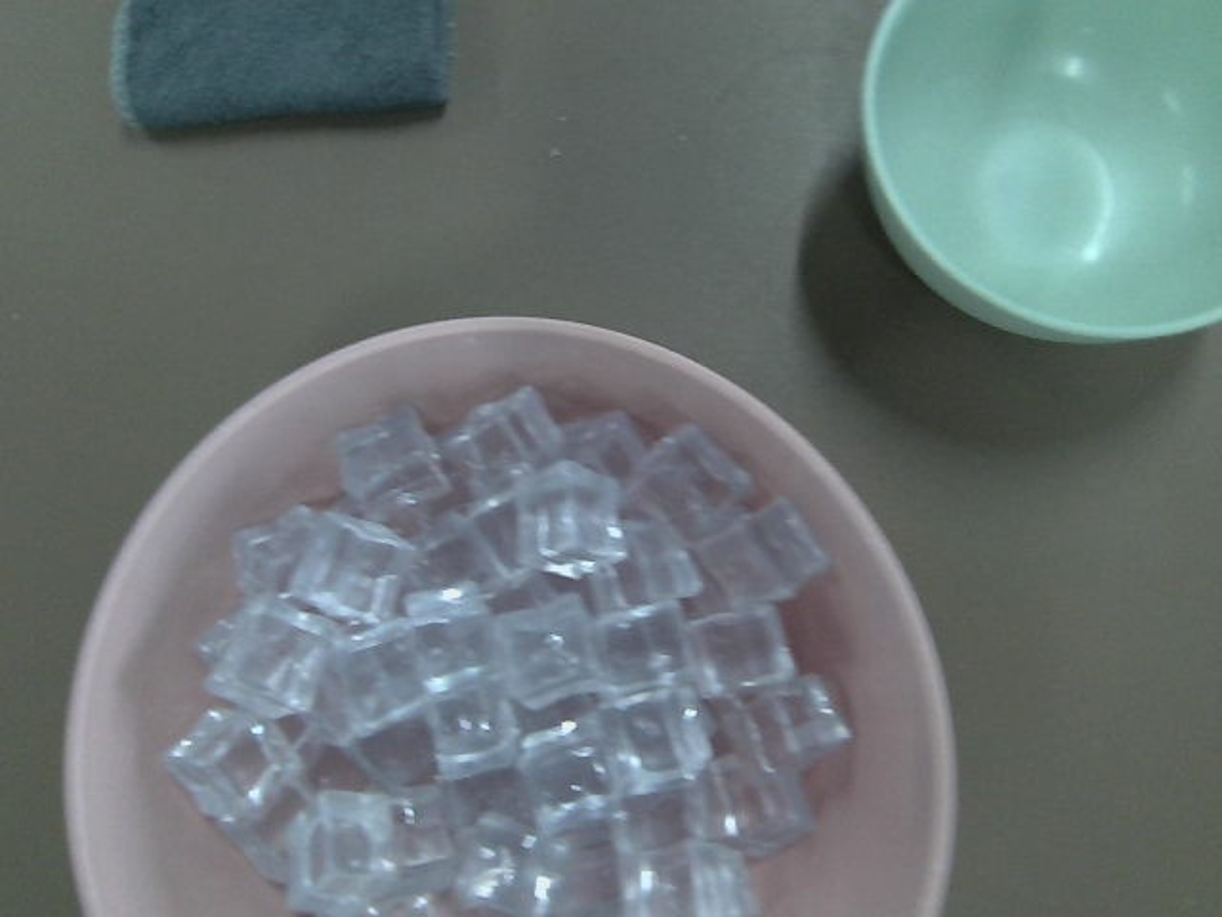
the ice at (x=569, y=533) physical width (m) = 0.027
